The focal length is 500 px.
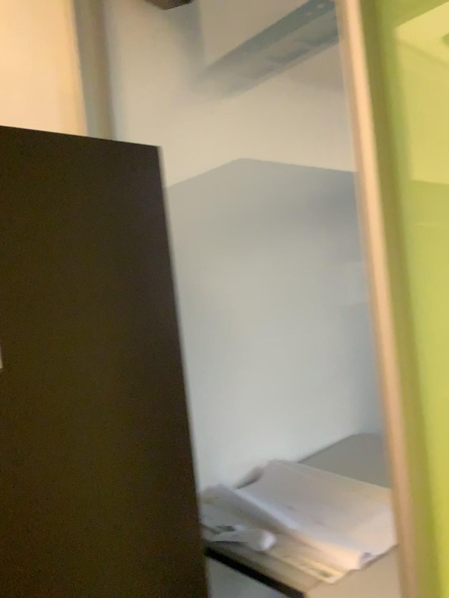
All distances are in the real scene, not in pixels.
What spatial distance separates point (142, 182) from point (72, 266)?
0.25 meters

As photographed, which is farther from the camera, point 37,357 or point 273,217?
point 273,217

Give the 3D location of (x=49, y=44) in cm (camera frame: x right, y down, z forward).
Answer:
(-55, -79, 158)

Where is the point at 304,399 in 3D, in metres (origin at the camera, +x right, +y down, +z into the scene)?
(0.37, 0.49, 2.28)

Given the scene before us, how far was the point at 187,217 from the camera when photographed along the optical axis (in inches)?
74.6

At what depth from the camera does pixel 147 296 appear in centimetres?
108

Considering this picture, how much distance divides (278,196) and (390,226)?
1398mm

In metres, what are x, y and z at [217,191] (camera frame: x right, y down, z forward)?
(-0.02, -0.41, 2.01)

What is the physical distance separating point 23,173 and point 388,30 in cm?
71

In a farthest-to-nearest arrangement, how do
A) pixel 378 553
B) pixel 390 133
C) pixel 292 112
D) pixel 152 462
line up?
pixel 292 112
pixel 378 553
pixel 152 462
pixel 390 133

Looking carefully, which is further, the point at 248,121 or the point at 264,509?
the point at 248,121

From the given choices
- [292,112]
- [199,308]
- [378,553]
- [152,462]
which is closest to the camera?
[152,462]

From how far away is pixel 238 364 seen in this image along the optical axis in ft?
6.65

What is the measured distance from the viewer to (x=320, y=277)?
2420mm

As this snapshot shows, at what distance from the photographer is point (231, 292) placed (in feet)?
6.65

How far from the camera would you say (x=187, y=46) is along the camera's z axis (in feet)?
6.41

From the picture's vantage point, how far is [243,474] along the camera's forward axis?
2002 mm

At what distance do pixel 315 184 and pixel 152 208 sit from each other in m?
1.50

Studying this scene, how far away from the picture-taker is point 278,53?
226cm

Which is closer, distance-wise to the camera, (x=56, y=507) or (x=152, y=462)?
(x=56, y=507)

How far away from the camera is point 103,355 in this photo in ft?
3.30

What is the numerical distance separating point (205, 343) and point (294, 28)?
4.98ft

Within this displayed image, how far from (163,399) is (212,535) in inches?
31.3
